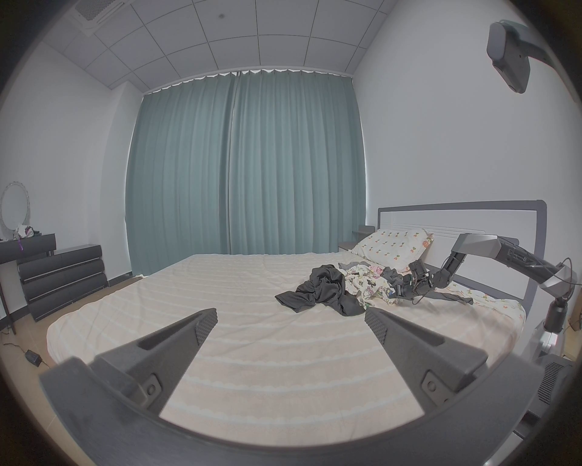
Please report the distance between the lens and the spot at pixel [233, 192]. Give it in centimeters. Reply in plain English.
In camera coordinates, the spot at pixel [233, 192] has a depth of 172.1 cm.
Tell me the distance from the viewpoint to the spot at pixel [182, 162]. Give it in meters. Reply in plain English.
From the viewpoint of this photo, the spot at pixel [182, 162] is 1.633 m away.
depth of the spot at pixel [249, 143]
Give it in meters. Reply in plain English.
Measured from the camera, the spot at pixel [249, 143] is 1.680 m away.
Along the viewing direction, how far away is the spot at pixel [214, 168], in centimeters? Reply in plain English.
The spot at pixel [214, 168] sits 167.6 cm from the camera.
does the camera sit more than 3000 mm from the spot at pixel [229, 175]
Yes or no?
no
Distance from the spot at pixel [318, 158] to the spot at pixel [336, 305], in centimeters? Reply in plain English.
The distance from the spot at pixel [336, 305] to the spot at pixel [318, 158] is 168.0 cm.
